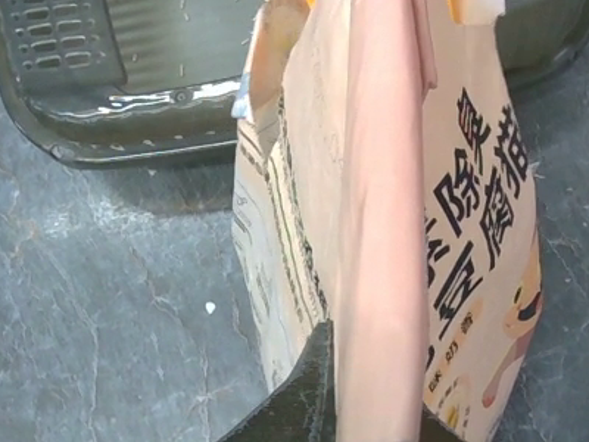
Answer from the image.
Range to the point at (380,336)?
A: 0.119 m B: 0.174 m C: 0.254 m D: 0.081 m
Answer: D
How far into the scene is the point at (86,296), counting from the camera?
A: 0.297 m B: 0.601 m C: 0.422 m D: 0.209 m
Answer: C
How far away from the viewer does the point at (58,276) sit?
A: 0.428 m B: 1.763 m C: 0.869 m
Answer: A
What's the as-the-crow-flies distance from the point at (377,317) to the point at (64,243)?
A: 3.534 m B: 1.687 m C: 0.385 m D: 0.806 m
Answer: C
